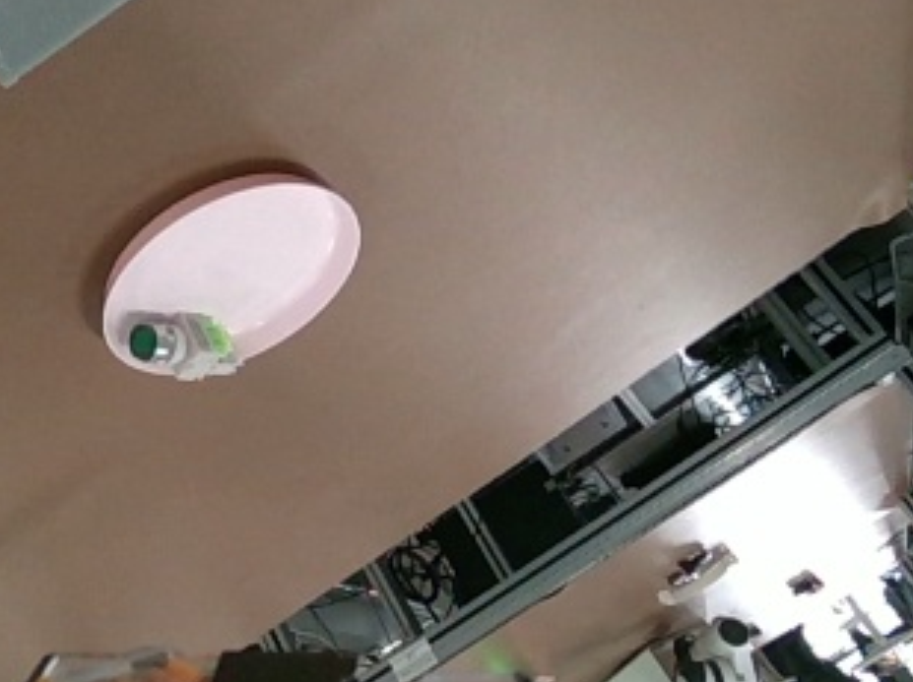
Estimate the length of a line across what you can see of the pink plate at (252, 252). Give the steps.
Real size ≈ 17.9 cm
Edge pixels: (104, 335), (353, 210)
Apparent size = √((353 − 104)² + (335 − 210)²) = 279 px
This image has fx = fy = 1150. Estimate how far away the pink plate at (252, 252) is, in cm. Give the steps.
Distance = focal length × real size ÷ apparent size = 1150 × 17.9 ÷ 279 = 73.8 cm
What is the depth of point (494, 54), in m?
0.708
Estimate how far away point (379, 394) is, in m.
1.010
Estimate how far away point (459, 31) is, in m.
0.676
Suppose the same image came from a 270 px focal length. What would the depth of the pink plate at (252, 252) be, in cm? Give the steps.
Distance = focal length × real size ÷ apparent size = 270 × 17.9 ÷ 279 = 17.3 cm
